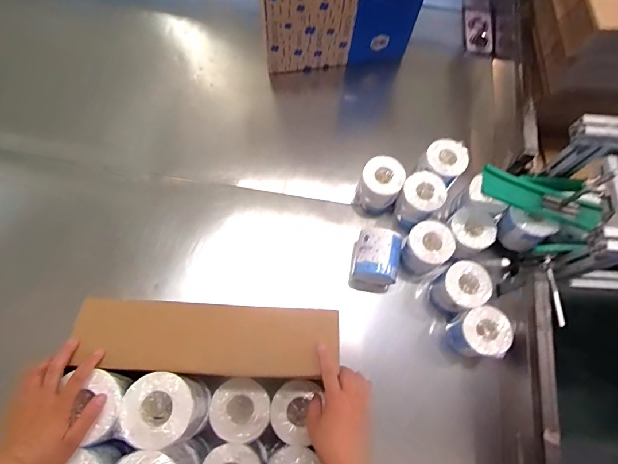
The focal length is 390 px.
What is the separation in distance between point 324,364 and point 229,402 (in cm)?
20.4

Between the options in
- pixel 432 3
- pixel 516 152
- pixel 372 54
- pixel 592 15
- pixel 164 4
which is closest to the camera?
pixel 592 15

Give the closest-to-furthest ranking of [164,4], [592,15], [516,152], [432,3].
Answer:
[592,15] < [516,152] < [432,3] < [164,4]

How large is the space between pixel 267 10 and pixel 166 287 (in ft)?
2.338

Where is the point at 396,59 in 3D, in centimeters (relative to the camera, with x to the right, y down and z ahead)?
(26.5, -52.4, 118.8)

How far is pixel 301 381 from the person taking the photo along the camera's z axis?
64.1 centimetres

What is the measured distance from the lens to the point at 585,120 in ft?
2.533

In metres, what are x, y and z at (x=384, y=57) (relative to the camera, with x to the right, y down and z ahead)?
(0.224, -0.516, 1.159)

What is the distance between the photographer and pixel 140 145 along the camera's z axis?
124.8cm

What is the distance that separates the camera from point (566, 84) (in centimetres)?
95.4

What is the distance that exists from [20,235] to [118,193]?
0.318 m

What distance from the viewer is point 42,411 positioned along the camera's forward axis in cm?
50.3

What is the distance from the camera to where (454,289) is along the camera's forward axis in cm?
84.0

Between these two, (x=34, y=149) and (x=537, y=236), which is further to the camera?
(x=34, y=149)

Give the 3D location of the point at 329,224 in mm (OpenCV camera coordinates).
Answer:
(52, -19, 998)

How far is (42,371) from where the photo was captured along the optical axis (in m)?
0.529

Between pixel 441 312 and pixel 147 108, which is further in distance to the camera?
pixel 147 108

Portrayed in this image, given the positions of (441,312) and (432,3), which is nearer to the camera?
(441,312)

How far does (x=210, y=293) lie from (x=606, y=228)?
2.717ft

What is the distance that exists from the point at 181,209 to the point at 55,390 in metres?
0.546

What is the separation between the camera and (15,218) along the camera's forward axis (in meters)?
1.202

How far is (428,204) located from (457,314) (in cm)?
26.2

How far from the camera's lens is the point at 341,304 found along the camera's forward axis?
1008 mm
